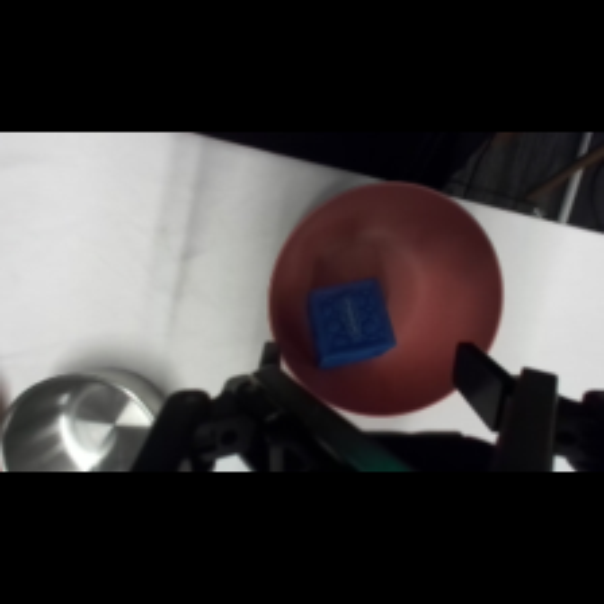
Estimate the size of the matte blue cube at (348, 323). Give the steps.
True span ≈ 5.9 cm
Opposite edges: (315, 331), (386, 316)
Span in pixels = sqrt((386 - 315)^2 + (331 - 316)^2) = 73 px
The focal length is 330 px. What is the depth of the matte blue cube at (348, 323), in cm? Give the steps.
Distance from the camera = focal length * true span / span in pixels = 330 * 5.9 / 73 = 26.7 cm
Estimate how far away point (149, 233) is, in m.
0.29
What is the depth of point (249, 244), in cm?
29.2
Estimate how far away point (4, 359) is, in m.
0.30
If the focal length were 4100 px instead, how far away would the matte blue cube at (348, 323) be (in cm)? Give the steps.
Distance from the camera = focal length * true span / span in pixels = 4100 * 5.9 / 73 = 331.4 cm
